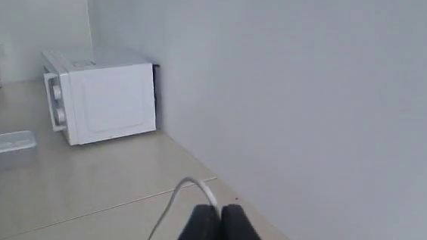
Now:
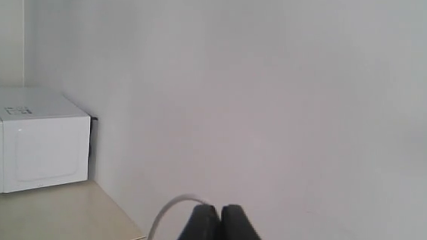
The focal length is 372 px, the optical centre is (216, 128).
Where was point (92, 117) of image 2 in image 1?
[154, 64]
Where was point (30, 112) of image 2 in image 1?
[94, 63]
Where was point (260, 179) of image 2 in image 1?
[340, 85]
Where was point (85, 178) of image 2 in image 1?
[153, 128]
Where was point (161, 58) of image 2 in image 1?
out of view
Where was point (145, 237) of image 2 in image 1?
[217, 178]
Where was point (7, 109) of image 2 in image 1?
[73, 63]
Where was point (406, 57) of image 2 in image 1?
out of view
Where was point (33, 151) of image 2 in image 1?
[101, 101]
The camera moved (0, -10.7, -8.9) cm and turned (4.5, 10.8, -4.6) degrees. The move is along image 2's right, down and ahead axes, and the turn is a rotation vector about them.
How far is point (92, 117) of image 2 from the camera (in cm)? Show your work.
In image 1: (154, 64)
Lens distortion: small
Corrected for the turn = (154, 64) rotated by (-4.5, -10.8, 4.6) degrees = (84, 84)
Shift in y = 84 − 117 = -33 px
Pixels from centre = 84 − 128 = -44 px
Depth = (focal length × move down − pixels from centre × move ahead) ÷ shift = (372 × (-10.7) − (-44) × (-8.9)) ÷ (-33) = (-3980.4 − 391.6) ÷ (-33) = -4372 ÷ (-33) = 132.5 cm
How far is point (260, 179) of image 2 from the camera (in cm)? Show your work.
In image 1: (340, 85)
Lens distortion: small
Corrected for the turn = (340, 85) rotated by (-4.5, -10.8, 4.6) degrees = (267, 123)
Shift in y = 123 − 179 = -56 px
Pixels from centre = 123 − 128 = -5 px
Depth = (focal length × move down − pixels from centre × move ahead) ÷ shift = (372 × (-10.7) − (-5) × (-8.9)) ÷ (-56) = (-3980.4 − 44.5) ÷ (-56) = -4024.9 ÷ (-56) = 71.9 cm
